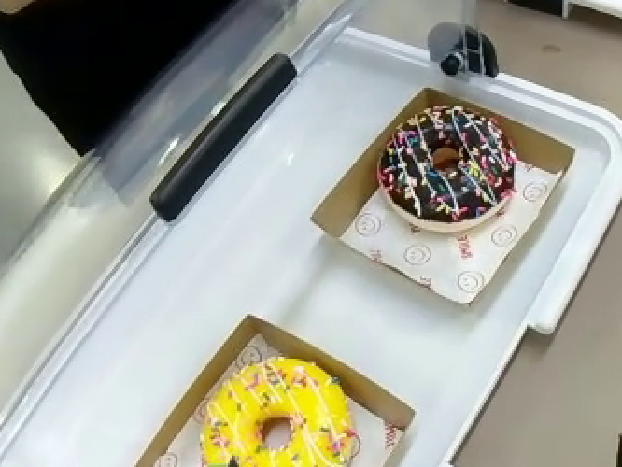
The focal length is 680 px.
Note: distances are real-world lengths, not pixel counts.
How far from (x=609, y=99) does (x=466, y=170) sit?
15.8 cm

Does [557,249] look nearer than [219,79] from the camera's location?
No

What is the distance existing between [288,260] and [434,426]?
0.527 feet

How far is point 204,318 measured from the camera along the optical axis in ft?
1.56

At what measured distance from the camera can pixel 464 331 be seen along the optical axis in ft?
1.37

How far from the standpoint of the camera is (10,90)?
2.28m

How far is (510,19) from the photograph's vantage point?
1.855 ft

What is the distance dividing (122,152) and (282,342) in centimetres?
16.3

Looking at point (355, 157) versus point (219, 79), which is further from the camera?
point (355, 157)

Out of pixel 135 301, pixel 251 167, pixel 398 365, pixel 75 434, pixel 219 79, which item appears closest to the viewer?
pixel 219 79

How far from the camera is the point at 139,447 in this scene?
1.426ft

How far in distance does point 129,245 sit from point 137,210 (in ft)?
0.06

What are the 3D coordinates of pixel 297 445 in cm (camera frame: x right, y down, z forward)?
(-1.0, 12.1, 37.6)

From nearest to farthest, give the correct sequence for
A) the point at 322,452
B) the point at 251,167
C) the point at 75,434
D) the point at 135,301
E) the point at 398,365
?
the point at 322,452 → the point at 398,365 → the point at 75,434 → the point at 135,301 → the point at 251,167

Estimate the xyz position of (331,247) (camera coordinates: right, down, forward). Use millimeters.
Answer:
(14, 10, 478)

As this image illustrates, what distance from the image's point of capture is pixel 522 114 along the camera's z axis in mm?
489

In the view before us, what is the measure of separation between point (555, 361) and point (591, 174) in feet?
0.46

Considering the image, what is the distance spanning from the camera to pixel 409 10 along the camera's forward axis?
1.553ft

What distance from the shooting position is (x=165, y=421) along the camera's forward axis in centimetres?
40.7

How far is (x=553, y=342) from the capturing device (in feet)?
1.33

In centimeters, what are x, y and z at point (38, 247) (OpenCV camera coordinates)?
(-13.5, 0.6, 31.6)

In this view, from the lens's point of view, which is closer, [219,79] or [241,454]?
[219,79]

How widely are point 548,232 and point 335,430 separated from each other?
19.7cm
